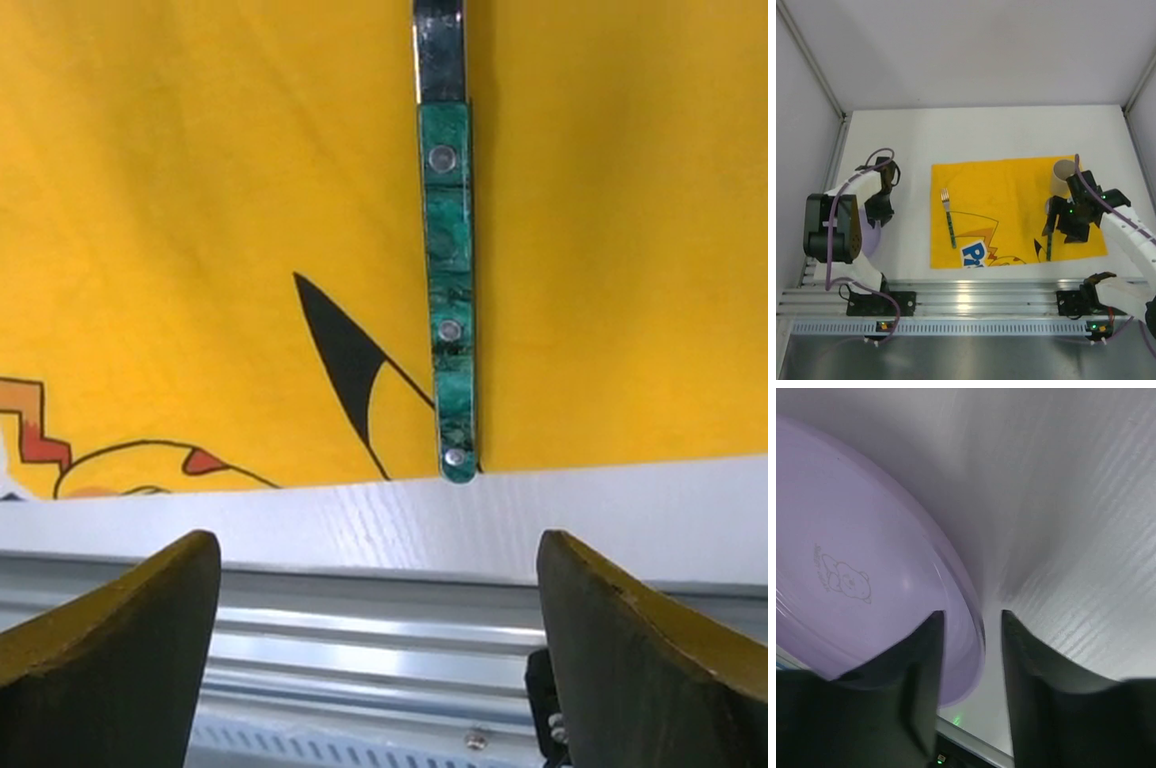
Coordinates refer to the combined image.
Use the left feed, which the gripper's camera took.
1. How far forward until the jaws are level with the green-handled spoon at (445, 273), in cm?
7.3cm
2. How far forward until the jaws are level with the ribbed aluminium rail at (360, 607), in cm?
6.0cm
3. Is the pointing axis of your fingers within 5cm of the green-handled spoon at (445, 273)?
yes
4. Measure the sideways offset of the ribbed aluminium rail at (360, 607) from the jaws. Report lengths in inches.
0.4in left
